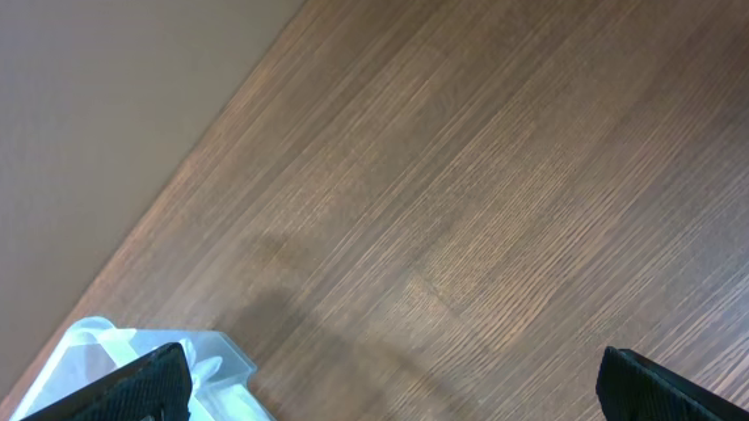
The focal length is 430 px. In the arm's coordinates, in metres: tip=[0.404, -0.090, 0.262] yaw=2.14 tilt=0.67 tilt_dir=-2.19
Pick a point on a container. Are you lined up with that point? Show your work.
Container: pixel (79, 367)
Spot straight below the gripper: (499, 310)
Gap right in the image ≈ -0.311 m
Gap up in the image ≈ -0.046 m
Image right, in the arm's axes = (cos(yaw), sin(yaw)) = (cos(2.14), sin(2.14)) = (-0.539, 0.842)
Image up, in the arm's axes = (-sin(yaw), cos(yaw)) = (-0.842, -0.539)
Move = gap right · image right + gap up · image up = -0.311 · (-0.539, 0.842) + (-0.046) · (-0.842, -0.539) = (0.206, -0.237) m
Target = tip + move = (0.404, -0.090) + (0.206, -0.237) = (0.610, -0.327) m
Length of the move = √(0.206² + (-0.237)²) = 0.314 m
Lined up (within 0.02 m)? 0.314 ≥ 0.02, so no
